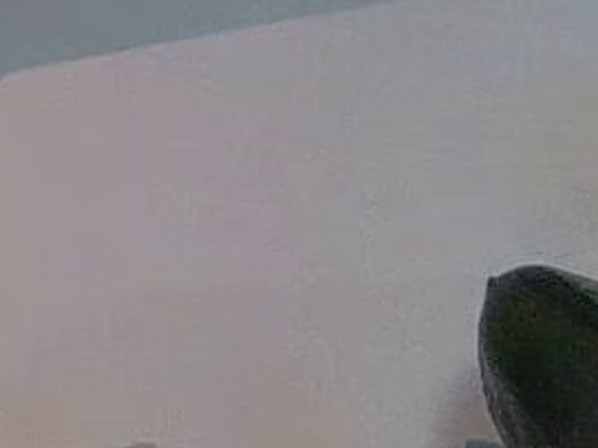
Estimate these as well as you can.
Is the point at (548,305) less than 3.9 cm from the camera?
No.
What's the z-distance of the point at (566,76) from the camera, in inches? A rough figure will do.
Depth: 13 in.
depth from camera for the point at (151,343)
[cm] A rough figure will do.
About 23 cm from the camera.
